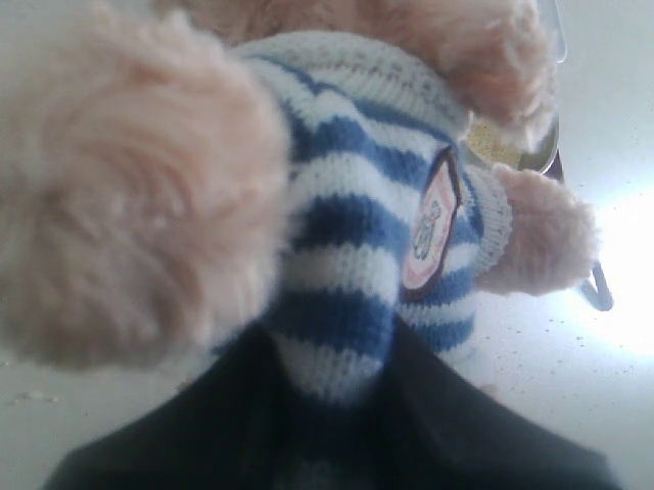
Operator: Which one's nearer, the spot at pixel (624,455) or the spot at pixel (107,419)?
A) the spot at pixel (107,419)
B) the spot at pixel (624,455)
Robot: A)
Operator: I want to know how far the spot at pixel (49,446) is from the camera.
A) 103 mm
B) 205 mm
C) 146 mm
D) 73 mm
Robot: B)
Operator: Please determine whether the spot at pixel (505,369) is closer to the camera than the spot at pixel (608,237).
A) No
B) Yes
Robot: B)
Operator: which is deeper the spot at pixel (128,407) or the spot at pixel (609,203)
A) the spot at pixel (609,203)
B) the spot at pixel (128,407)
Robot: A)
